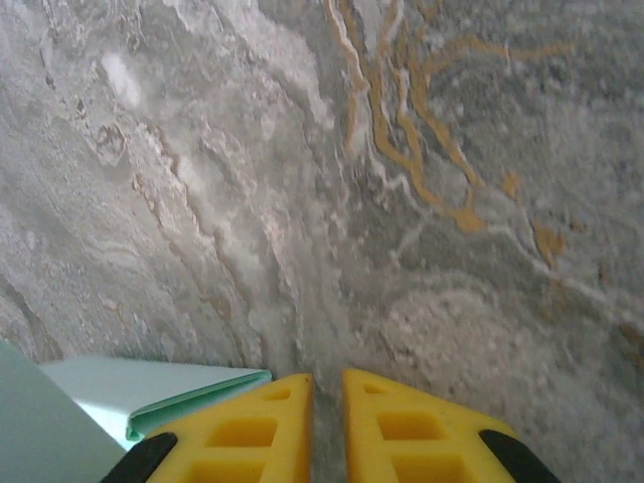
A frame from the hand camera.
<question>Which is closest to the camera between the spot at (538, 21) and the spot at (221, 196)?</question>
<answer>The spot at (538, 21) is closer to the camera.</answer>
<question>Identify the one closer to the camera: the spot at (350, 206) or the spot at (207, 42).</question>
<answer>That would be the spot at (350, 206).</answer>
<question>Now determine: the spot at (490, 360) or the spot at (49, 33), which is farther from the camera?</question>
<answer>I'd go with the spot at (49, 33).</answer>
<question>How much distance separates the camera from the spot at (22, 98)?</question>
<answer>Looks like 8.0 inches.</answer>
